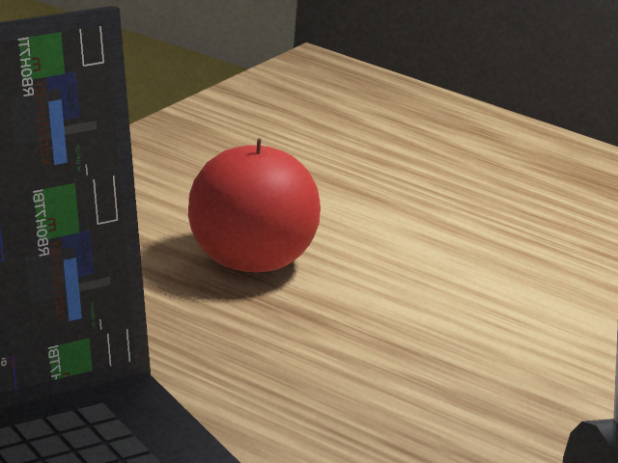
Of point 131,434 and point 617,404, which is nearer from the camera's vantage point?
point 617,404

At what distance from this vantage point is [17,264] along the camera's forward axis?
1179 mm

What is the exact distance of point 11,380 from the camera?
118.9 centimetres

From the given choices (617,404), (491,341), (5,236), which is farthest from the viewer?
(491,341)

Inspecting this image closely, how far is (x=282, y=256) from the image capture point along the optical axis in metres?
1.35

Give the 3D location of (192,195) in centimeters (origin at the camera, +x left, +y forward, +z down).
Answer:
(7.3, 135.9, -2.3)

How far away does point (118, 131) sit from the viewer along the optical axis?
1.20 m

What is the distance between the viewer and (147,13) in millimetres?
3825

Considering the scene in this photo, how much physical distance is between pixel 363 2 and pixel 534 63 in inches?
6.11

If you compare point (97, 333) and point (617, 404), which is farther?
point (97, 333)

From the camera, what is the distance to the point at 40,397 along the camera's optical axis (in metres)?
1.20

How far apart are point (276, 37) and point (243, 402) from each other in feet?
8.17

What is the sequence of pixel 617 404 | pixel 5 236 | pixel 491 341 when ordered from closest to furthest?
pixel 617 404
pixel 5 236
pixel 491 341

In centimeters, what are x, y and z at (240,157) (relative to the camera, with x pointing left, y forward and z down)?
(4.3, 135.1, -4.6)

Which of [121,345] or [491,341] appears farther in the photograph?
[491,341]

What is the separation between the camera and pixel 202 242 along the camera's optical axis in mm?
1356

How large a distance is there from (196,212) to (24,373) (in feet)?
0.66

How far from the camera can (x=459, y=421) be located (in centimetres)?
123.7

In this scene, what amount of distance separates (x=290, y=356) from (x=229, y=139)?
30.8 centimetres

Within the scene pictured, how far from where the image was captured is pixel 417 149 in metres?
1.57

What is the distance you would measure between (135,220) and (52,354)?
8.8 centimetres

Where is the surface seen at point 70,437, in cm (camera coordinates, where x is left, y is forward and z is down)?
(12.9, 116.7, 11.2)

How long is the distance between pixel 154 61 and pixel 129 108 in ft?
0.69
